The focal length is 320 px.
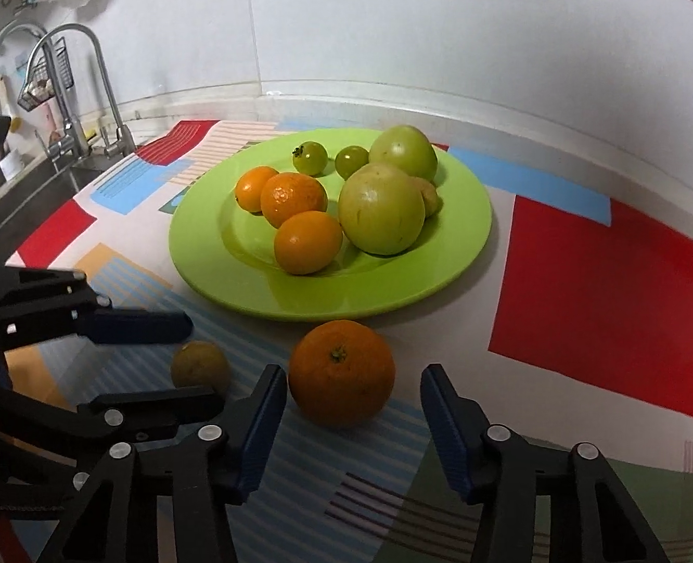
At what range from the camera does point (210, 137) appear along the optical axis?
340 millimetres

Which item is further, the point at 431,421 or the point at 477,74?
the point at 477,74

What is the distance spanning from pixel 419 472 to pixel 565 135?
11.10 inches

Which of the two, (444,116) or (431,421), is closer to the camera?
(431,421)

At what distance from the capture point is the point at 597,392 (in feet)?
0.386

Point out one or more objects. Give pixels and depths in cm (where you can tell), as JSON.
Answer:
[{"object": "tall faucet", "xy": [58, 83]}, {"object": "plate", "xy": [203, 260], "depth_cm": 17.4}, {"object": "loose orange", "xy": [342, 373], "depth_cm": 10.6}]

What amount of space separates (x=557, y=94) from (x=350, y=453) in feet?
0.984

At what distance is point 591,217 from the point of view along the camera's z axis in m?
0.199

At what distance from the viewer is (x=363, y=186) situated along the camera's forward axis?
0.522ft

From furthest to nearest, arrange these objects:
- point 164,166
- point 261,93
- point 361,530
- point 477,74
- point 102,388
point 261,93, point 164,166, point 477,74, point 102,388, point 361,530

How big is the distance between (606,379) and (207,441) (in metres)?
0.180

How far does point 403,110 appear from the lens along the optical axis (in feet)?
0.869

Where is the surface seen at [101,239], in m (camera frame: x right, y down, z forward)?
(-0.221, -0.038, 0.225)

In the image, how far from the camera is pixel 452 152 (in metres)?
0.258

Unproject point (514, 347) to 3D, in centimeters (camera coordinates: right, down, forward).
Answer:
(8.4, 3.3, 14.2)

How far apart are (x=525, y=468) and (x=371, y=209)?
13.0 centimetres

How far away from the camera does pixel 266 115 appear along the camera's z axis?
13.17 inches

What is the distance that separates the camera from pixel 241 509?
9.8 centimetres
